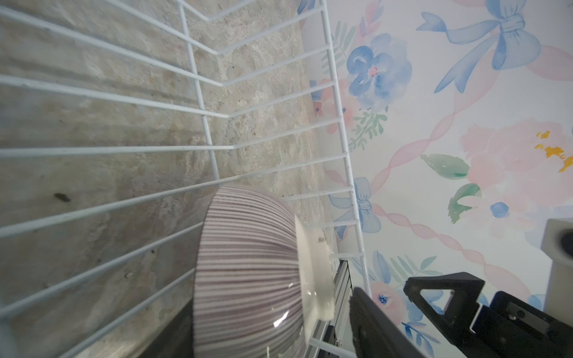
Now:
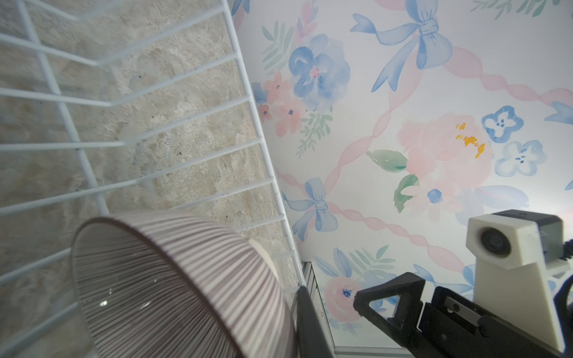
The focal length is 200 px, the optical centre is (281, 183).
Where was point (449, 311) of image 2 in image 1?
[512, 317]
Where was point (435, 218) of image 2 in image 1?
[498, 235]
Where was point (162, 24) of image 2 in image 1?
[249, 24]
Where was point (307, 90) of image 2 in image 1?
[363, 89]
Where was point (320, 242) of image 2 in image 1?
[360, 242]
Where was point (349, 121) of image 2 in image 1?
[405, 122]
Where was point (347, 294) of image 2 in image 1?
[383, 300]
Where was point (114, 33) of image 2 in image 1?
[220, 31]
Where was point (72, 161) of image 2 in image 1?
[192, 126]
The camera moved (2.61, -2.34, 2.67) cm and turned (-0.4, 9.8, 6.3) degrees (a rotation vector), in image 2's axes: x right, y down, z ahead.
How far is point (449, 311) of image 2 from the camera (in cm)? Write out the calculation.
In image 1: (512, 317)
Lens distortion: small, but non-square pixels can throw off triangulation
Depth ≈ 18.8 cm
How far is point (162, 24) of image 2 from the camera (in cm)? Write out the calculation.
In image 1: (249, 24)
Lens distortion: small, but non-square pixels can throw off triangulation
Depth ≈ 23.0 cm
